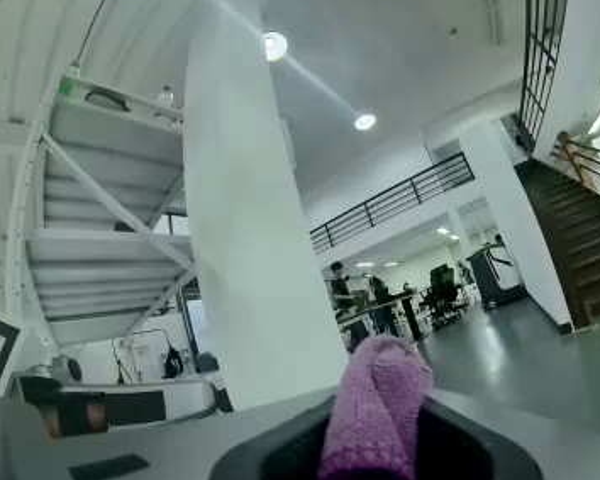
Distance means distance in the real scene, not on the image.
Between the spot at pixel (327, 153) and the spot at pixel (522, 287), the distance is 5.66 metres.
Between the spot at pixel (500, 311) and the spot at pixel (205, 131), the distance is 3.94 metres.
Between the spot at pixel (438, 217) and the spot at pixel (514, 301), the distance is 2.97 metres.
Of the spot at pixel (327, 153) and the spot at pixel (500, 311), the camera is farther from the spot at pixel (327, 153).
